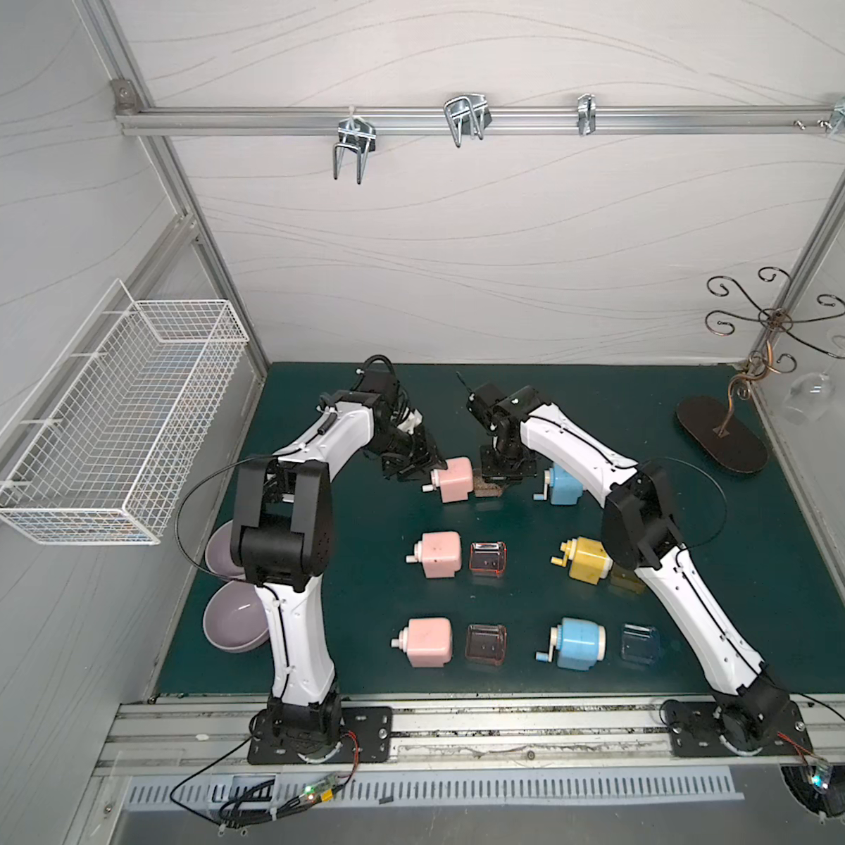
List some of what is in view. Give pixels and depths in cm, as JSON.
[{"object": "metal hook", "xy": [356, 134], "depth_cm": 79.9}, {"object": "metal hook small", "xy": [586, 121], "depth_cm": 79.6}, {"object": "white slotted cable duct", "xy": [596, 786], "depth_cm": 71.2}, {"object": "yellow tray", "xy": [622, 577], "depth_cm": 90.4}, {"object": "metal hook", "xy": [465, 114], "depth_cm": 78.3}, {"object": "metal hook", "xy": [843, 114], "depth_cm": 78.0}]
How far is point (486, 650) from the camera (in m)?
0.830
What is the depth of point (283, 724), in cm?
65.6
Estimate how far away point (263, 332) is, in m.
1.182
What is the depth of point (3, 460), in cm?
58.4
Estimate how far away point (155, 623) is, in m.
0.849
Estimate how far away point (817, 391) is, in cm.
87.8
